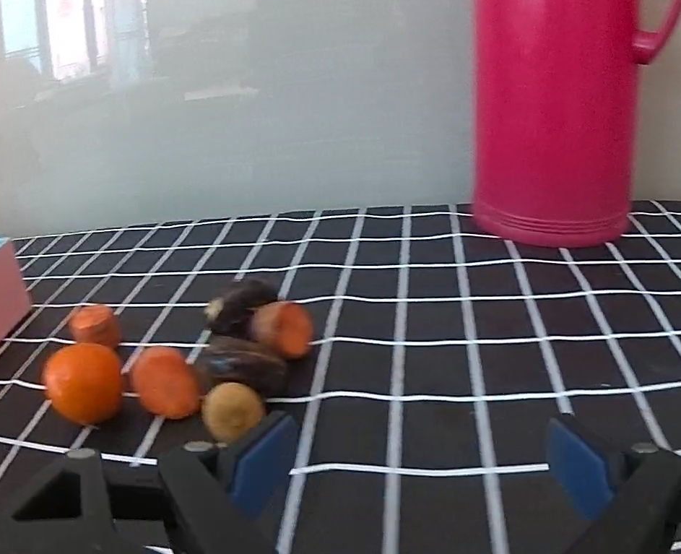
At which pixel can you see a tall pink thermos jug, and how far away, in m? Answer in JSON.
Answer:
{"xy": [554, 42], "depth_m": 0.322}

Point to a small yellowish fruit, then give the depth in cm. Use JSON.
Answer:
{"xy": [231, 411], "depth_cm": 22.0}

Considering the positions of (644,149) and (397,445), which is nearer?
(397,445)

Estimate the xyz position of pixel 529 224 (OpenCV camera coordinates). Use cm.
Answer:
(13.7, -3.9, 37.5)

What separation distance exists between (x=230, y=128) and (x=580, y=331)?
36.5 centimetres

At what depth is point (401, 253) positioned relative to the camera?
38.6 centimetres

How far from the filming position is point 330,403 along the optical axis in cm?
24.8

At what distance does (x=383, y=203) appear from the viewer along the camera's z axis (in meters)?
0.51

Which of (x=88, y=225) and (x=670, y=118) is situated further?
(x=88, y=225)

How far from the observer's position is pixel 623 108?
33.6 centimetres

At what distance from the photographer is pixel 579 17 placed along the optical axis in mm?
308

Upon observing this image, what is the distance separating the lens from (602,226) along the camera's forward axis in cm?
36.7

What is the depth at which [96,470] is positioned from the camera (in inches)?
3.24

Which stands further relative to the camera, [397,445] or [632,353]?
[632,353]

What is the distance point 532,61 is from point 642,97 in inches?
6.87

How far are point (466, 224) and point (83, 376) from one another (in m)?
0.31

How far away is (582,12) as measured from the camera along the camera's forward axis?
0.31 meters

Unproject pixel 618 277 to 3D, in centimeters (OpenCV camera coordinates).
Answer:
(18.3, 0.0, 32.4)

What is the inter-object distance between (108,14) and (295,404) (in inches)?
17.19
